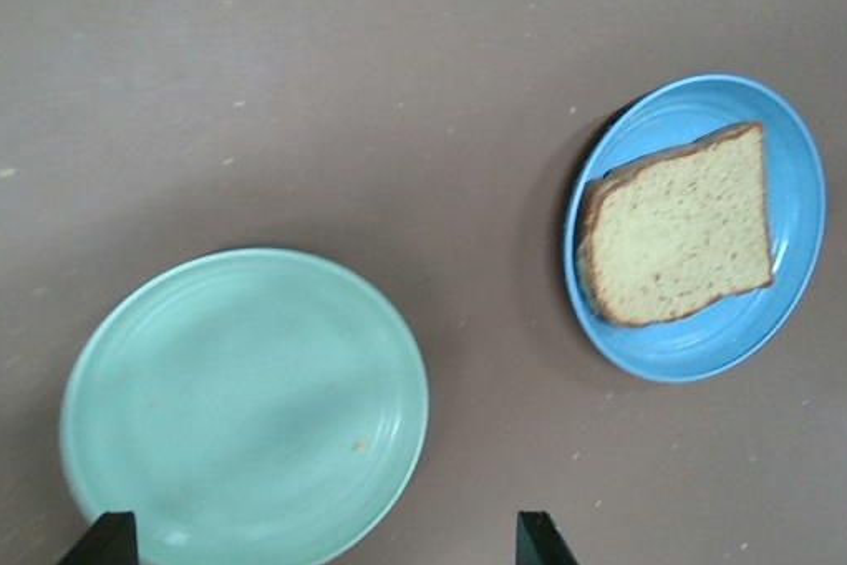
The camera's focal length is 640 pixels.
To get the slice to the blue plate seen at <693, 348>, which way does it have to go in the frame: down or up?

down

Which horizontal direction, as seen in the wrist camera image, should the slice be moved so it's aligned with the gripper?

left

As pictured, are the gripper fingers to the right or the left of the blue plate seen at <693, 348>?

left

